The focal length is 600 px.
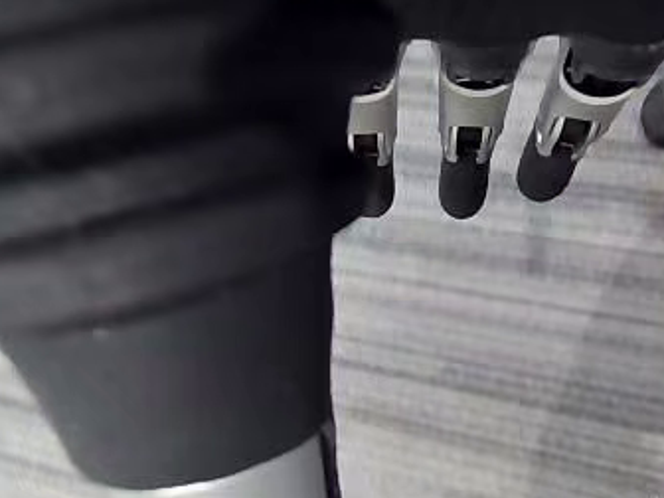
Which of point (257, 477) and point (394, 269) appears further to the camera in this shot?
point (394, 269)

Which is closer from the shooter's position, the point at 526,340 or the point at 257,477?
the point at 257,477

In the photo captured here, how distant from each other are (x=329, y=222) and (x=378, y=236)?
60.0 cm

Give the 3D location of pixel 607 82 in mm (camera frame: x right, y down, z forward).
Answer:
(53, -32, 119)

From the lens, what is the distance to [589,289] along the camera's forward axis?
564 mm

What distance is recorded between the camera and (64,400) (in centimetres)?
5.0

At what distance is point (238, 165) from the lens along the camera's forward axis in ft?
0.155

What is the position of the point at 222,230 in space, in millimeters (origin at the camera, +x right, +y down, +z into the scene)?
(-8, -1, 47)

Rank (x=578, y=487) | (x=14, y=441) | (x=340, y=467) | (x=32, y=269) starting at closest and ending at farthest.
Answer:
(x=32, y=269), (x=578, y=487), (x=340, y=467), (x=14, y=441)

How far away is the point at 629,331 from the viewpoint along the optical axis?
543 mm

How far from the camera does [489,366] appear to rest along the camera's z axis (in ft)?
1.905

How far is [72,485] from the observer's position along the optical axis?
0.732 m

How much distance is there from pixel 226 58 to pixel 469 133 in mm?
151

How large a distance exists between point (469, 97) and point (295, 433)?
0.132 m

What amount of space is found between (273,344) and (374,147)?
104mm

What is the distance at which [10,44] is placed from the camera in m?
0.043

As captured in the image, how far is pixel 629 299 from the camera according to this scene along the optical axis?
0.549m

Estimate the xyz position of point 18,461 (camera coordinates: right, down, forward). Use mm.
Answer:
(-401, 273, 765)

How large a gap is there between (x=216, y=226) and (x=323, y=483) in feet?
0.098

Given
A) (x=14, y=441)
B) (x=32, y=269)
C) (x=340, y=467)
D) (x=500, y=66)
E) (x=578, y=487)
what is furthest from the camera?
(x=14, y=441)

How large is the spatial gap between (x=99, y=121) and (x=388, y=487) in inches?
23.91

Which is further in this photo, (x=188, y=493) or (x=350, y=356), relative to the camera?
(x=350, y=356)

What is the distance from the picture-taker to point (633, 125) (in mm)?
583
